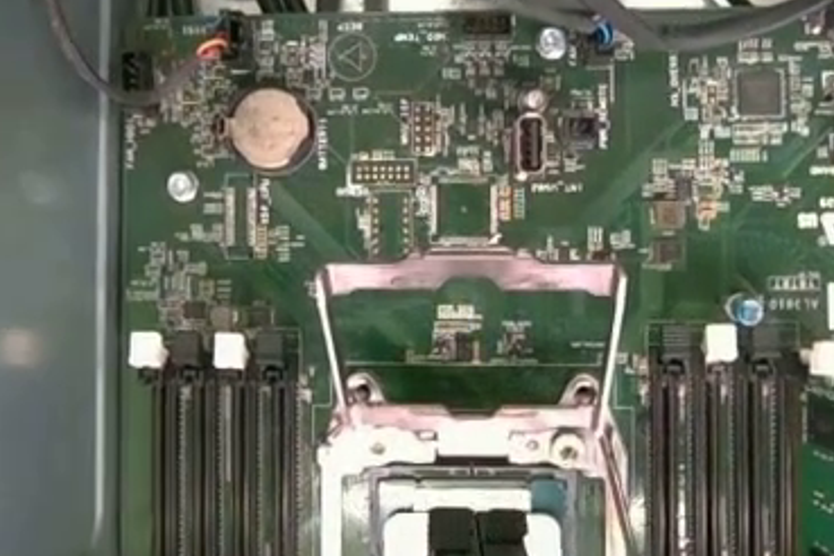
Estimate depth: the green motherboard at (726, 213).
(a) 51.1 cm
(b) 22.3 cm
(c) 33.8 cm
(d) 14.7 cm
(b) 22.3 cm
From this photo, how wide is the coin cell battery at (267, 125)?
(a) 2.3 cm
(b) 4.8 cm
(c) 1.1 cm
(a) 2.3 cm
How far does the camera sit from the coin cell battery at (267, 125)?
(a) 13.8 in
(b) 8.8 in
(b) 8.8 in
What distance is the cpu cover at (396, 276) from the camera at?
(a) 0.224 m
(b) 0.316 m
(a) 0.224 m
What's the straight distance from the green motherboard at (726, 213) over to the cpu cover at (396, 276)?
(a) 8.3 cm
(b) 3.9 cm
(a) 8.3 cm
